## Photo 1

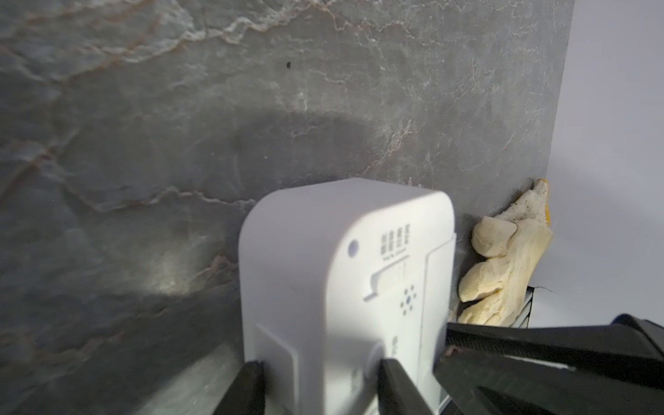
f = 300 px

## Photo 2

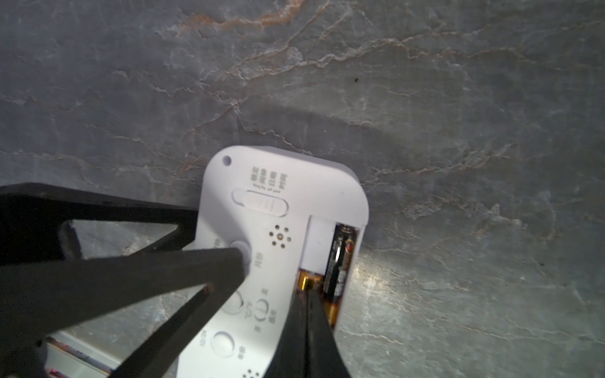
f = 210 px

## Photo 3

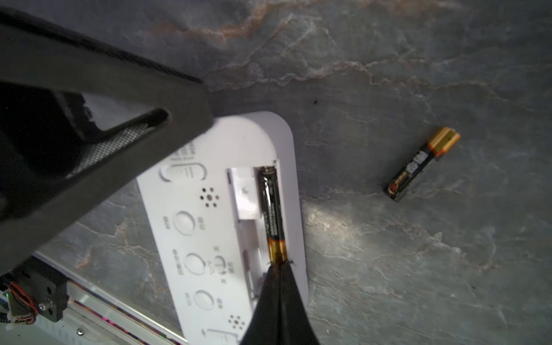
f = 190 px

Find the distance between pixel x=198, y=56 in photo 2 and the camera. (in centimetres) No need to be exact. 14 centimeters.
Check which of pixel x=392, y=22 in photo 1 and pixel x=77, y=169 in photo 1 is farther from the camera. Pixel x=392, y=22 in photo 1.
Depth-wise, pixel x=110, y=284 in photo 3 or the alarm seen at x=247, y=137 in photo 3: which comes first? The alarm seen at x=247, y=137 in photo 3.
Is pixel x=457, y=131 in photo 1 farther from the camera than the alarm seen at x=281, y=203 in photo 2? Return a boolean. True
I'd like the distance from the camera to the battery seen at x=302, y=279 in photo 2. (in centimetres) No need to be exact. 10 centimeters.
